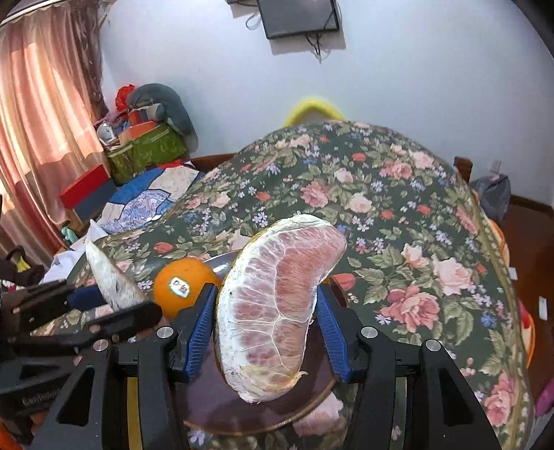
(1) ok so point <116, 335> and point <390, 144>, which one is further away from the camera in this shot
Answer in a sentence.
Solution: Point <390, 144> is farther.
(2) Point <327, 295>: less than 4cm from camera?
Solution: no
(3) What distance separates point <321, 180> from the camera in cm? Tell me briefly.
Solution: Roughly 36.7cm from the viewpoint.
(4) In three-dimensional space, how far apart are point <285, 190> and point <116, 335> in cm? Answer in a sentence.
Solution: They're about 31.8cm apart.
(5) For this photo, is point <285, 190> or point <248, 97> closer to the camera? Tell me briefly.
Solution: Point <285, 190>, it seems.
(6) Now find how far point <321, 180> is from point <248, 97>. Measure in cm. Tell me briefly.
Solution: About 118.7cm, straight-line.
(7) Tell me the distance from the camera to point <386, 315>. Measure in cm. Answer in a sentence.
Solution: It's roughly 17.7cm from the lens.
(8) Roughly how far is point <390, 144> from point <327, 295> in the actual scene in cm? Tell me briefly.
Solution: Just about 43.9cm.
